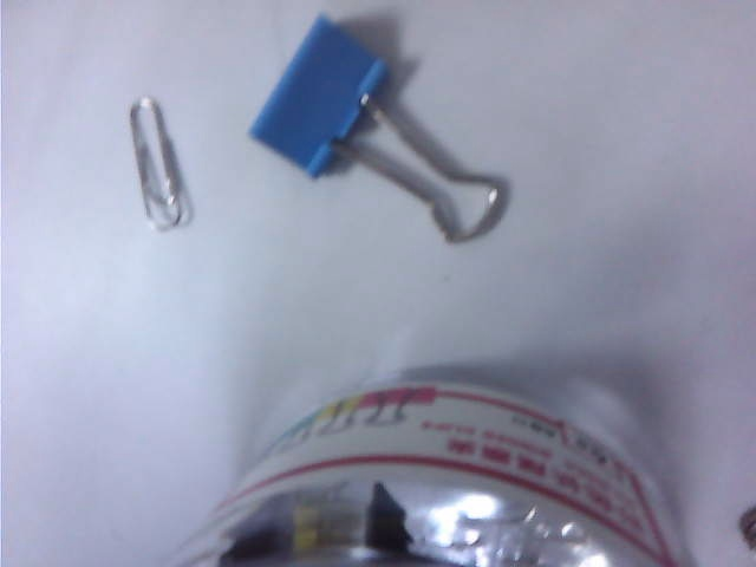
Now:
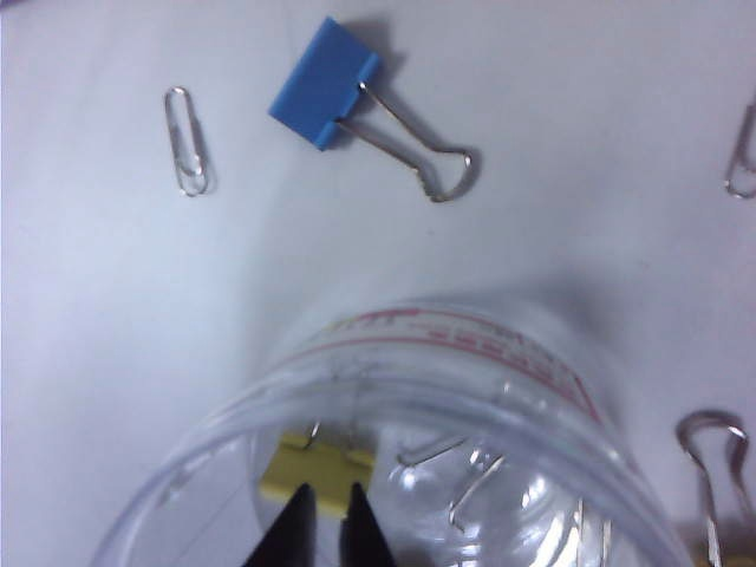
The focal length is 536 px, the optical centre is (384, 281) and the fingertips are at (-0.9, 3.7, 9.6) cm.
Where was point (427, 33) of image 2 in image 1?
[443, 36]
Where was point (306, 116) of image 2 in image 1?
[296, 137]
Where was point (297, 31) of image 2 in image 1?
[288, 35]
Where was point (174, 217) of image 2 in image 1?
[142, 254]
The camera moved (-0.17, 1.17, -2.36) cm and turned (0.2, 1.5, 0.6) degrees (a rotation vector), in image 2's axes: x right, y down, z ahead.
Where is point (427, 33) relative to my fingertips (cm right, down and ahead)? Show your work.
In image 1: (443, 36)
Lens distortion: small
Corrected for the turn = (443, 36) rotated by (-0.2, -1.5, -0.6) degrees = (426, 38)
Shift in y = 38 − 33 = 5 px, too small to triangulate
Depth by eye ≈ 12.6 cm
Right of the camera = (x − centre x) × depth ÷ focal length = (427 − 384) × 12.6 ÷ 536 = 1.0 cm
Down from the camera = (y − centre y) × depth ÷ focal length = (33 − 281) × 12.6 ÷ 536 = -5.8 cm
Offset = (right, down, depth) − fingertips = (1.0, -5.8, 12.6) − (-0.9, 3.7, 9.6) = (1.9, -9.5, 3.0) cm
Between the fingers? no
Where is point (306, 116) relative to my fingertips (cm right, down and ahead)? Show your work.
In image 1: (296, 137)
Lens distortion: small
Corrected for the turn = (296, 137) rotated by (-0.2, -1.5, -0.6) degrees = (280, 139)
Shift in x = 280 − 306 = -26 px
Pixels from centre = 280 − 384 = -104 px
Depth = (focal length × move right − pixels from centre × move ahead) ÷ shift = (536 × (-0.17) − (-104) × (-2.36)) ÷ (-26) = (-91.12 − 245.44) ÷ (-26) = -336.56 ÷ (-26) = 12.9 cm
Right of the camera = (x − centre x) × depth ÷ focal length = (306 − 384) × 12.9 ÷ 536 = -1.9 cm
Down from the camera = (y − centre y) × depth ÷ focal length = (116 − 281) × 12.9 ÷ 536 = -4.0 cm
Offset = (right, down, depth) − fingertips = (-1.9, -4.0, 12.9) − (-0.9, 3.7, 9.6) = (-1.0, -7.7, 3.3) cm
Between the fingers? no
